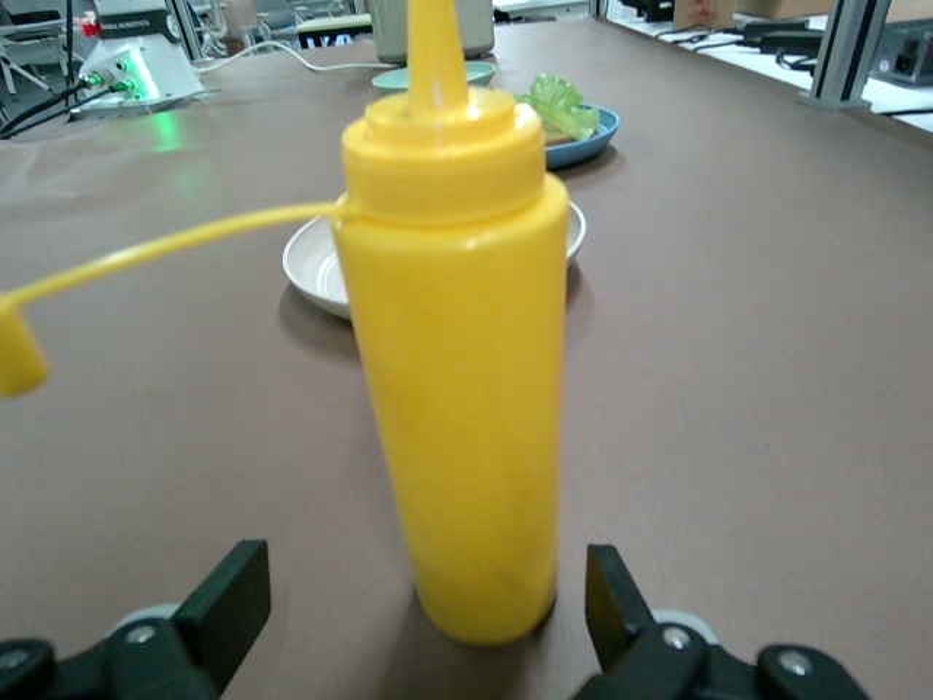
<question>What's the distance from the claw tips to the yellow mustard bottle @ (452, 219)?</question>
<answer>Estimated at 10.9 centimetres.</answer>
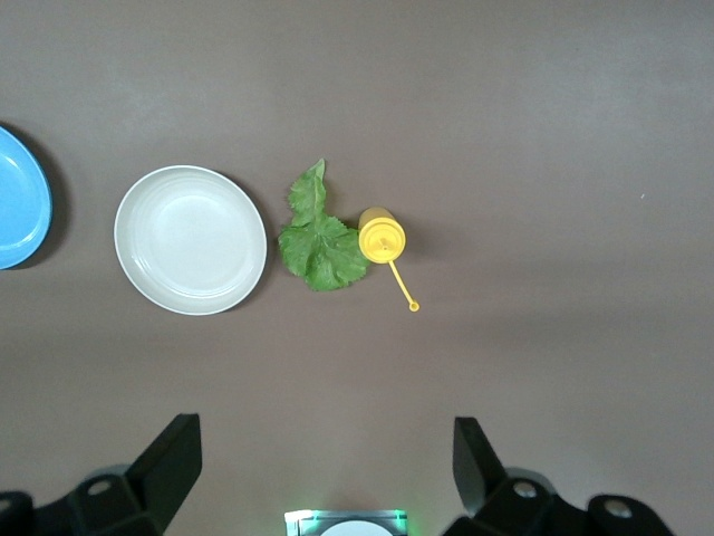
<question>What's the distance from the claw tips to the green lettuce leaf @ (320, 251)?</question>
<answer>Estimated at 41.7 centimetres.</answer>
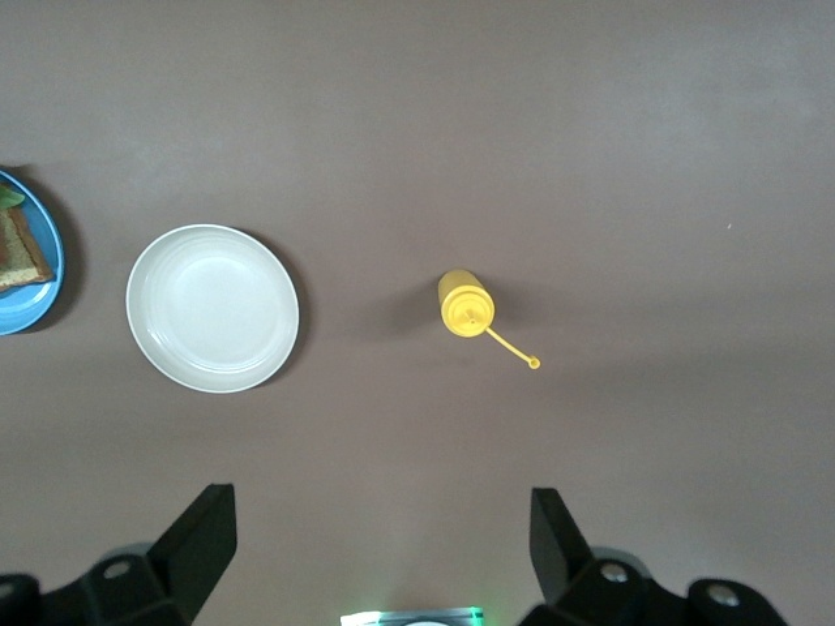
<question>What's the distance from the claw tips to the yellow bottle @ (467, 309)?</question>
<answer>Estimated at 29.8 centimetres.</answer>
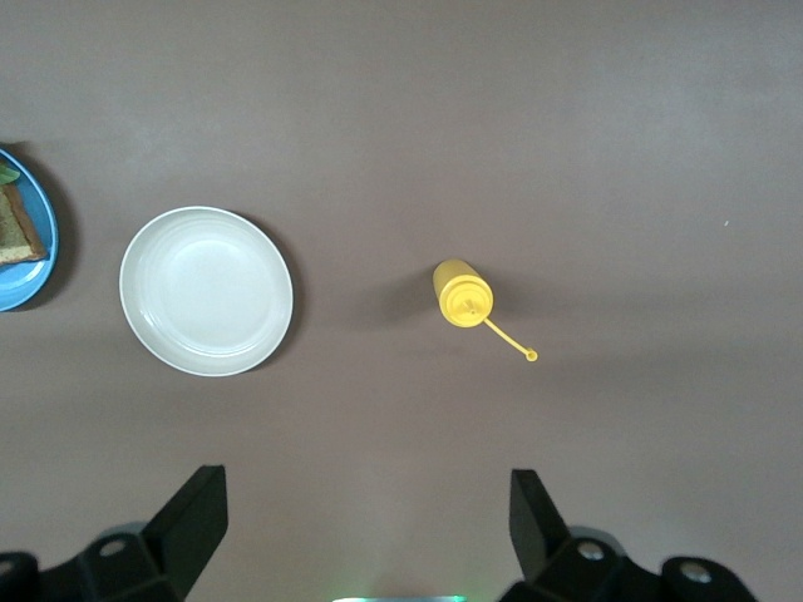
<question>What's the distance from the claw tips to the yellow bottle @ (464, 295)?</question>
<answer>Estimated at 27.8 centimetres.</answer>
